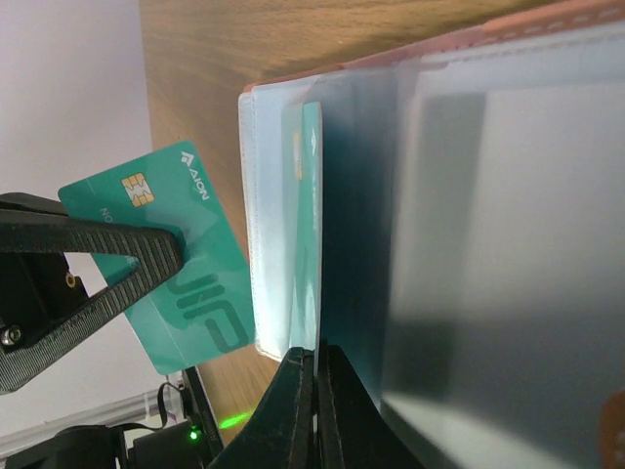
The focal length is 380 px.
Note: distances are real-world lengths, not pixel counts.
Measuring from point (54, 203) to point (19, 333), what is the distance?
0.164 feet

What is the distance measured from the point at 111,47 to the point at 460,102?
48.3cm

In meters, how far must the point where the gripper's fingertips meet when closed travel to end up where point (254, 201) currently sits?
0.056

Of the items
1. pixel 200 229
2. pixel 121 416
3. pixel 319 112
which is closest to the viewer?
pixel 319 112

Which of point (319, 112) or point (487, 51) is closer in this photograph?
point (487, 51)

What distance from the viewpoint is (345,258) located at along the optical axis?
0.330 ft

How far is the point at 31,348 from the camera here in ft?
0.440

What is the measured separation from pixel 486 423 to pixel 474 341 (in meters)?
0.017

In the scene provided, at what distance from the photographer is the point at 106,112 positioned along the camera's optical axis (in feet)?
1.497

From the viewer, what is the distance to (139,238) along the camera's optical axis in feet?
0.451

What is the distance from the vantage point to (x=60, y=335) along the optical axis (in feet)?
0.449

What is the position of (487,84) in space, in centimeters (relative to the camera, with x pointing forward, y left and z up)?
(6.1, -2.8, 2.4)

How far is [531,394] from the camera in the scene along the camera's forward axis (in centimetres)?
6.4

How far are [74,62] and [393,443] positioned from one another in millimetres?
512

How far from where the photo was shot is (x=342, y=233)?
10.0cm

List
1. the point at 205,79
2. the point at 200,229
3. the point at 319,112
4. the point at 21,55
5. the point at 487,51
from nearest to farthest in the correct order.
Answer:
the point at 487,51 → the point at 319,112 → the point at 200,229 → the point at 205,79 → the point at 21,55

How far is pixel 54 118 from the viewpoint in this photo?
1.435 feet

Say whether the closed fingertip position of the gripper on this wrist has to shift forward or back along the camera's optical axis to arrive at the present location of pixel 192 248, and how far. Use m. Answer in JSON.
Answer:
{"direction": "forward", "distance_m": 0.051}

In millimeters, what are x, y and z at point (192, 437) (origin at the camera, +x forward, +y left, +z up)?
(339, 108, -180)

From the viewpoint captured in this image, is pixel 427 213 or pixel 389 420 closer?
pixel 427 213

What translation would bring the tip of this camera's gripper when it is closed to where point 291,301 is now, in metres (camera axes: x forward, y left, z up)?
(0.018, 0.007, 0.014)

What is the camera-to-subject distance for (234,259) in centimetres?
15.0

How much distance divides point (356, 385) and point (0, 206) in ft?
0.487

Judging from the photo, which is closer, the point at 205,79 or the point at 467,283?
the point at 467,283

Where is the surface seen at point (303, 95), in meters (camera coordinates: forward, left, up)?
(0.101, 0.003, 0.037)

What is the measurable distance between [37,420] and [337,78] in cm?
74.7

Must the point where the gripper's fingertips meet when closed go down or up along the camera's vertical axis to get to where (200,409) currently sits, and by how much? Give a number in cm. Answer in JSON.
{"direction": "down", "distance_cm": 13.2}
